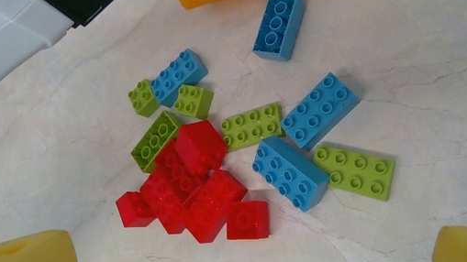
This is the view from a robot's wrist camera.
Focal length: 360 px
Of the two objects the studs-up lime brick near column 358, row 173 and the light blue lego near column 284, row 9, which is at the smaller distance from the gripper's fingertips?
the studs-up lime brick
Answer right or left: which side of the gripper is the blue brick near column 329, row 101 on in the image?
right
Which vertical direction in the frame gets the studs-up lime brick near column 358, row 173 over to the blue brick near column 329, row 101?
up
